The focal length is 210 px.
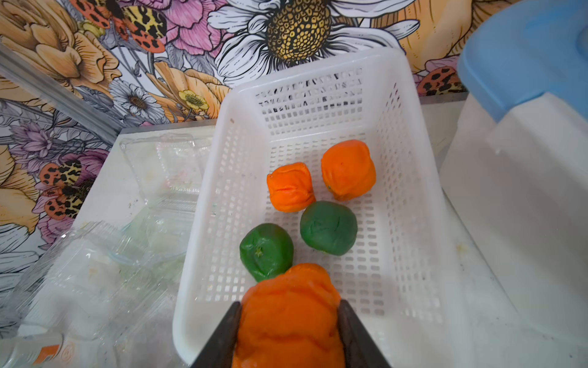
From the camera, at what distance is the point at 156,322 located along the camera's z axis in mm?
339

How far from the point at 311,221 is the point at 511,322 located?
0.228 meters

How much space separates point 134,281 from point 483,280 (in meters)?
0.533

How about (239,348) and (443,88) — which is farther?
(443,88)

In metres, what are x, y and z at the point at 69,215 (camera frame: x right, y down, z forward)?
(-0.590, 0.058, 0.554)

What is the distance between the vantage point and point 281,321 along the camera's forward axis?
0.259 ft

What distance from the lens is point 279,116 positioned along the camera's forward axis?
13.85 inches

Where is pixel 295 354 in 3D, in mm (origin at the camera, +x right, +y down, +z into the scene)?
(2, 54, 73)

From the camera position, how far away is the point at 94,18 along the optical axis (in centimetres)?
33.9

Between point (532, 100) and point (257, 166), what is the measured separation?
0.303 metres

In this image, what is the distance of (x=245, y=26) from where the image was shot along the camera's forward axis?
310mm

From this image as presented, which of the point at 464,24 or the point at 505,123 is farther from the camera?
the point at 464,24

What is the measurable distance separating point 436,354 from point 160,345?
371 mm

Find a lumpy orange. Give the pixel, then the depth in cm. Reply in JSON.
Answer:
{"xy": [288, 318], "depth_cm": 7.9}

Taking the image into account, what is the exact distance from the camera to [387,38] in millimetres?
296

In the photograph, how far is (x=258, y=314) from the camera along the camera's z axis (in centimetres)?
8.2

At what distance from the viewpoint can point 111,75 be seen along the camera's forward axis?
17.53 inches

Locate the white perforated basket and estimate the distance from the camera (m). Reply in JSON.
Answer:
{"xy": [204, 223], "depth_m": 0.255}

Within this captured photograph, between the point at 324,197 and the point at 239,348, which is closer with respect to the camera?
the point at 239,348
